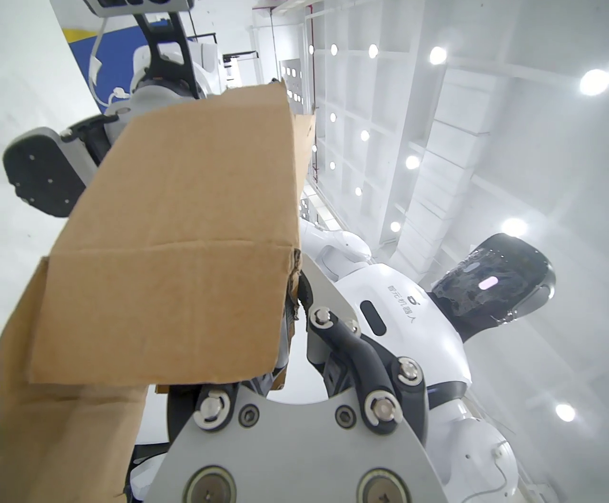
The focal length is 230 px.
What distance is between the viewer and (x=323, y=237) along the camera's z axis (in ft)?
2.007

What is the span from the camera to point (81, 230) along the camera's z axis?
65 mm

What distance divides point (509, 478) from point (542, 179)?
13.896 ft

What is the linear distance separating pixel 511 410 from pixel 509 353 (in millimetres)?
1012

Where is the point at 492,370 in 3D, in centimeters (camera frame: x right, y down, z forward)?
(328.6, 188.7, 360.4)

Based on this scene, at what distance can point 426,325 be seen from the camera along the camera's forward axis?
37.9 centimetres

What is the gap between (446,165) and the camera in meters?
3.806

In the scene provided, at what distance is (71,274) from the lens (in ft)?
0.194

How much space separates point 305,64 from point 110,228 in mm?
7946

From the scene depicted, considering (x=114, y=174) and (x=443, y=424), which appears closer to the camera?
(x=114, y=174)

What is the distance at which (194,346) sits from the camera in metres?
0.060

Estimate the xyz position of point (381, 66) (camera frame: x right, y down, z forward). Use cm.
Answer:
(168.3, -377.5, 429.4)

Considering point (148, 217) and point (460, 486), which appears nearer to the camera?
point (148, 217)

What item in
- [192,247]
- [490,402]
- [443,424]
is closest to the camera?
[192,247]

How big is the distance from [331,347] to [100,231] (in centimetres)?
8.2

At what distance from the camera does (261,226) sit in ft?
0.214

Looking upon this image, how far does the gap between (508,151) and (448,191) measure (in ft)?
3.152

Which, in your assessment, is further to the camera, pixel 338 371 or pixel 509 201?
pixel 509 201

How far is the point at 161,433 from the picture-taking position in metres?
0.341

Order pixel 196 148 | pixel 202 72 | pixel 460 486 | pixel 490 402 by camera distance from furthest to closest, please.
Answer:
pixel 490 402 > pixel 460 486 > pixel 202 72 > pixel 196 148

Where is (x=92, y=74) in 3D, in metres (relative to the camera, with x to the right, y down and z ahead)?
(-0.193, -0.173, 0.195)

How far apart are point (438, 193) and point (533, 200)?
1330 mm

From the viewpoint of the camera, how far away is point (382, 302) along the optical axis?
0.404m
